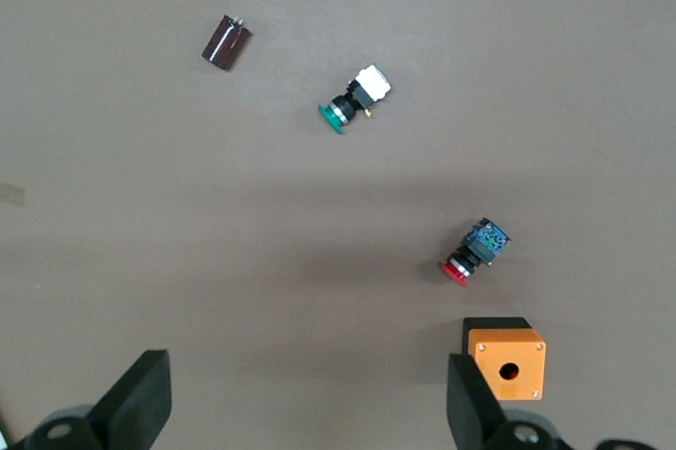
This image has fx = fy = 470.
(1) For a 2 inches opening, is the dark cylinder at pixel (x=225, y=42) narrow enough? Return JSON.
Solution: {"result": true}
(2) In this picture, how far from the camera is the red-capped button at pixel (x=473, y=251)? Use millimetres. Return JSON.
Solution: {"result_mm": 535}
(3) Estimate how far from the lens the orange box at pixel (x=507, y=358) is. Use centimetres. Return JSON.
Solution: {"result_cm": 51.7}
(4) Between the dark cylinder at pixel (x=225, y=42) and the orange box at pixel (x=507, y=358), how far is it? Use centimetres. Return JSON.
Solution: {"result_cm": 45.9}
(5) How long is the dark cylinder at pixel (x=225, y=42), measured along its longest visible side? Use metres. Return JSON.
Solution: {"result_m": 0.053}
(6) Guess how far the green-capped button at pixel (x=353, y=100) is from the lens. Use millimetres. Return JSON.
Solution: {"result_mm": 509}
